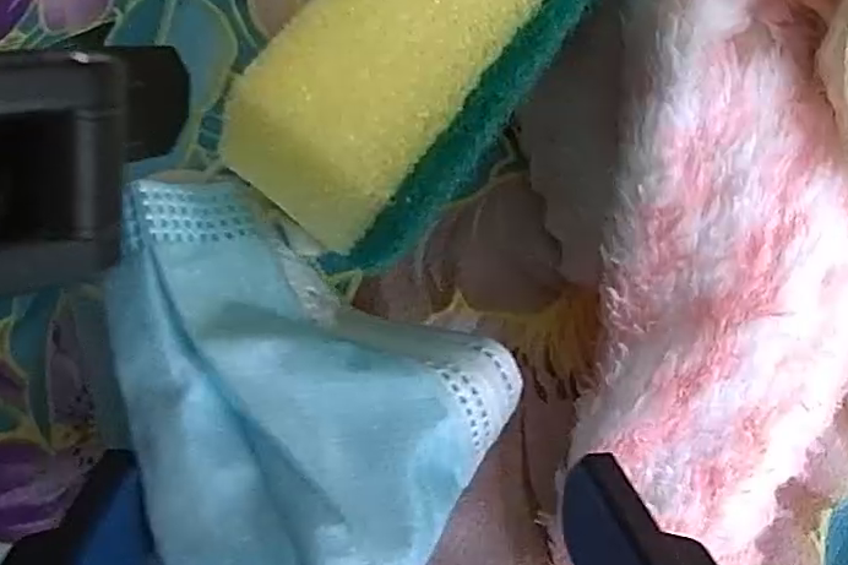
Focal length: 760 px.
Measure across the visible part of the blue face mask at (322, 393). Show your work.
Physical size ≈ 6.1 cm
Edges: (129, 426), (514, 362)
Apparent size = √((514 - 129)² + (426 - 362)²) = 390 px
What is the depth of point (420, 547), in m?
0.11
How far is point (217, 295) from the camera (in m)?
0.11
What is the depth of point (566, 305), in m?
0.15
